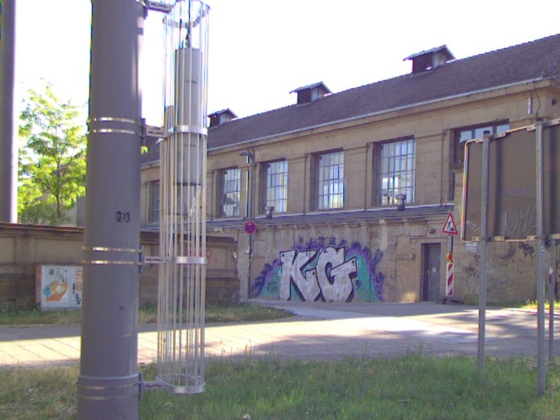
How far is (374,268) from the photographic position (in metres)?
25.4

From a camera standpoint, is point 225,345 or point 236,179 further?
point 236,179

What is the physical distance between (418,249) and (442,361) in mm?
15960

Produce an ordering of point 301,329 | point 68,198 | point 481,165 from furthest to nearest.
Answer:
1. point 68,198
2. point 301,329
3. point 481,165

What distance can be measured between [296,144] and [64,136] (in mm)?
16243

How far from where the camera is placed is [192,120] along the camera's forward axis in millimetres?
5188

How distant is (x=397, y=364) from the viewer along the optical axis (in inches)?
325

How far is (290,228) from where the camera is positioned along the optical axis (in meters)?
29.5

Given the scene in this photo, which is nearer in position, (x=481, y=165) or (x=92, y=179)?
(x=92, y=179)

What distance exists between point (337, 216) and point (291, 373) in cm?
1964

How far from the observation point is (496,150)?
800 cm

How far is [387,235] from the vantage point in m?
25.0

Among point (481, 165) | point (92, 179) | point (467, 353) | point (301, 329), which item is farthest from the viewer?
point (301, 329)

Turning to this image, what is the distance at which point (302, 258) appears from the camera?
28737 millimetres

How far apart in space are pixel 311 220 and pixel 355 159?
5.53m

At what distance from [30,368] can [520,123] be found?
5983 mm

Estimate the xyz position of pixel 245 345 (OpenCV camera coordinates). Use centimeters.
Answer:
(-50, 189, 977)

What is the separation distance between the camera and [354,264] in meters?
26.3

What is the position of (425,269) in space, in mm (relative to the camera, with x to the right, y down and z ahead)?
(5152, 2015, 23719)

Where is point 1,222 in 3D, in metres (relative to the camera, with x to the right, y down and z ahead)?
(-5.27, 0.24, 13.09)

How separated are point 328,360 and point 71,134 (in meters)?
14.7

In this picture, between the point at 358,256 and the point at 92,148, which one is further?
the point at 358,256

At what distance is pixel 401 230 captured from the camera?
24.5m
